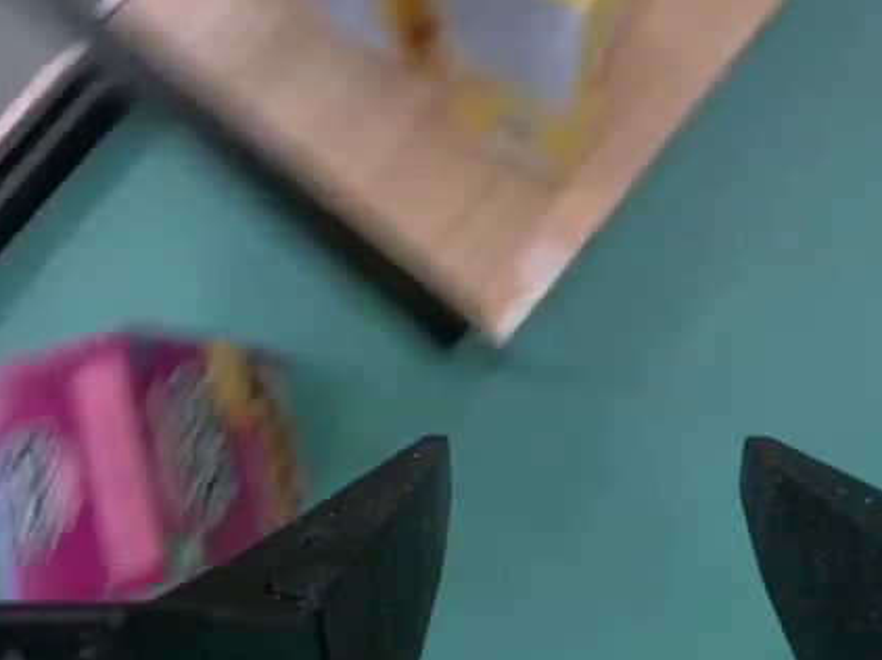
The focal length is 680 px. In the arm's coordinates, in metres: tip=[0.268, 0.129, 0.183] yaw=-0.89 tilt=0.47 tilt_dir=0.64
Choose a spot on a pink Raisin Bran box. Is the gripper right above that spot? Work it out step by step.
Pink Raisin Bran box: pixel (138, 468)
Spot straight below the gripper: (552, 442)
Offset right in the image ≈ -0.112 m
Offset up in the image ≈ -0.005 m
Image right, in the arm's axes = (cos(yaw), sin(yaw)) = (cos(-0.89), sin(-0.89)) = (0.629, -0.777)
Image up, in the arm's axes = (-sin(yaw), cos(yaw)) = (0.777, 0.629)
Move = offset right · image right + offset up · image up = -0.112 · (0.629, -0.777) + (-0.005) · (0.777, 0.629) = (-0.074, 0.084) m
Target = tip + move = (0.268, 0.129) + (-0.074, 0.084) = (0.194, 0.213) m
Distance to move = √((-0.074)² + 0.084²) = 0.112 m
Lined up (within 0.02 m)? 0.112 ≥ 0.02, so no
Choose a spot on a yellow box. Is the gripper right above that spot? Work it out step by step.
Yellow box: pixel (527, 15)
Spot straight below the gripper: (552, 442)
Offset right in the image ≈ -0.012 m
Offset up in the image ≈ 0.098 m
Image right, in the arm's axes = (cos(yaw), sin(yaw)) = (cos(-0.89), sin(-0.89)) = (0.629, -0.777)
Image up, in the arm's axes = (-sin(yaw), cos(yaw)) = (0.777, 0.629)
Move = offset right · image right + offset up · image up = -0.012 · (0.629, -0.777) + 0.098 · (0.777, 0.629) = (0.069, 0.071) m
Target = tip + move = (0.268, 0.129) + (0.069, 0.071) = (0.337, 0.200) m
Distance to move = √(0.069² + 0.071²) = 0.099 m
Lined up (within 0.02 m)? 0.099 ≥ 0.02, so no
